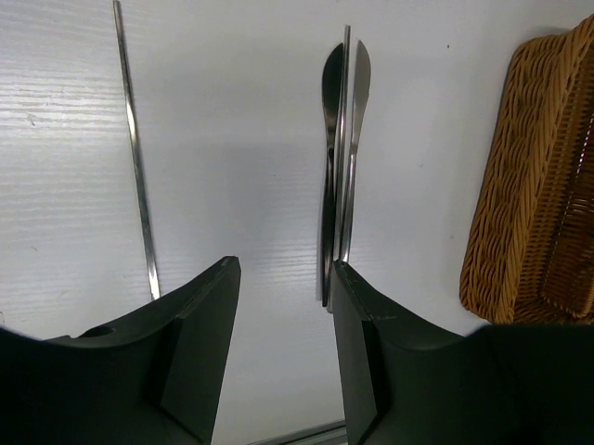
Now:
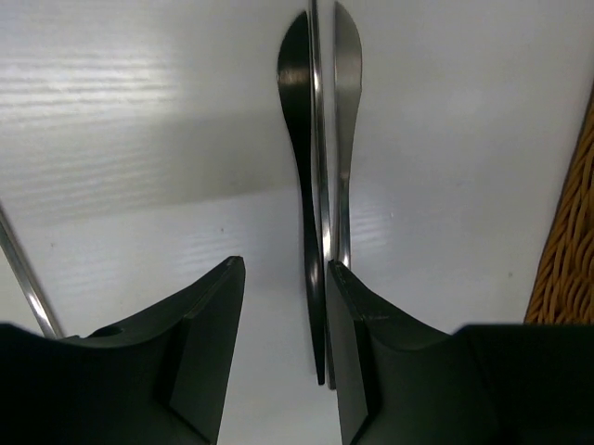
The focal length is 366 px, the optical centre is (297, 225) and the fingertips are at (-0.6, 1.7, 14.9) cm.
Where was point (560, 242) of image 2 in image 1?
[482, 213]
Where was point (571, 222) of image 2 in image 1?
[489, 198]
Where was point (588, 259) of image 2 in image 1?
[499, 221]
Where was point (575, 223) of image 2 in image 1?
[491, 199]
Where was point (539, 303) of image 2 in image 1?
[470, 259]
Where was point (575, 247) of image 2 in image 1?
[491, 215]
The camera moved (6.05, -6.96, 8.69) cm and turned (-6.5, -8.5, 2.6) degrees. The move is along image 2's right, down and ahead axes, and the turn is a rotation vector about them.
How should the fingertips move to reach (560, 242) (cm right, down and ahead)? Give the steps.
Same point in image 1: (482, 213)
Lens distortion: small
Corrected for the turn = (482, 213) rotated by (6.5, 8.5, -2.6) degrees = (557, 157)
Shift in y = 157 - 242 = -85 px
Pixels from centre = 157 - 225 = -68 px
Depth = (focal length · move down - pixels from centre · move ahead) / shift = (366 · (-6.96) - (-68) · 8.69) / (-85) = (-2547.36 - (-590.92)) / (-85) = -1956.44 / (-85) = 23.0 cm
Right of the camera ≈ 16.8 cm
Down from the camera ≈ 1.1 cm
Offset = (right, down, depth) - fingertips = (16.8, 1.1, 23.0) - (-0.6, 1.7, 14.9) = (17.4, -0.6, 8.1) cm
Between the fingers? no
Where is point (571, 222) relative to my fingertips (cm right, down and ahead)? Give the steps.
Same point in image 1: (489, 198)
Lens distortion: small
Corrected for the turn = (489, 198) rotated by (6.5, 8.5, -2.6) degrees = (566, 140)
Shift in y = 140 - 222 = -82 px
Pixels from centre = 140 - 225 = -85 px
Depth = (focal length · move down - pixels from centre · move ahead) / shift = (366 · (-6.96) - (-85) · 8.69) / (-82) = (-2547.36 - (-738.65)) / (-82) = -1808.71 / (-82) = 22.1 cm
Right of the camera ≈ 16.8 cm
Down from the camera ≈ -0.2 cm
Offset = (right, down, depth) - fingertips = (16.8, -0.2, 22.1) - (-0.6, 1.7, 14.9) = (17.4, -1.9, 7.2) cm
Between the fingers? no
